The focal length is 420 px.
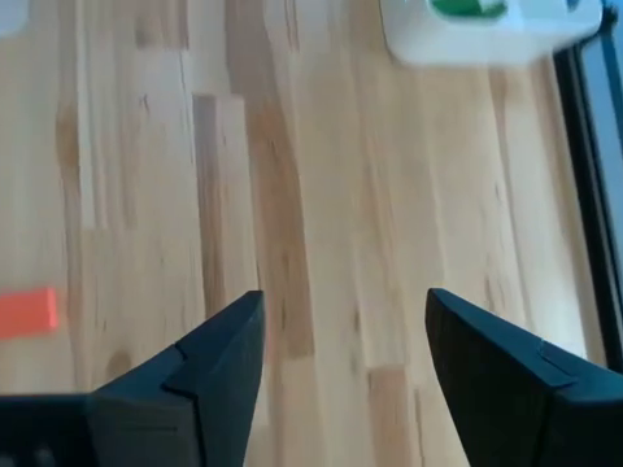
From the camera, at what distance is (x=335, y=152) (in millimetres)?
390

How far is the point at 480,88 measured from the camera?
450 millimetres

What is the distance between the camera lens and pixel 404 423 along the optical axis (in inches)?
14.64

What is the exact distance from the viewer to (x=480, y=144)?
1.442 feet

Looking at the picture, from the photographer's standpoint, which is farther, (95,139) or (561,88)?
(561,88)

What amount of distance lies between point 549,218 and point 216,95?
0.366 m

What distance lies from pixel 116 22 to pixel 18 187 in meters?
0.157

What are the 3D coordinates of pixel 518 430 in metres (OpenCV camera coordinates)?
(0.033, 0.032, 0.067)

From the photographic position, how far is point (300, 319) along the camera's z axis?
358 millimetres

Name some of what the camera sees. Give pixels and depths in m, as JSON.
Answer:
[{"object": "red block", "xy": [3, 315], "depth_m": 0.283}]

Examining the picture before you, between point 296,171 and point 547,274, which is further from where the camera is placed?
point 547,274

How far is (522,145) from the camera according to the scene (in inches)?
17.91

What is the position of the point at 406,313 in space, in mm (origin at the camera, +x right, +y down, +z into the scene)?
(88, 73, 388)

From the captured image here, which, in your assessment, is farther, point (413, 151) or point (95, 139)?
point (413, 151)

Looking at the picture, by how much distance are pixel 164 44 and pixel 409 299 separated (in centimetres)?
31.2

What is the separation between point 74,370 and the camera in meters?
0.304

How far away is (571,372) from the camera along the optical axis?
64 millimetres

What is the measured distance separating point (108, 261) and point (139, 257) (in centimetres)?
2.3
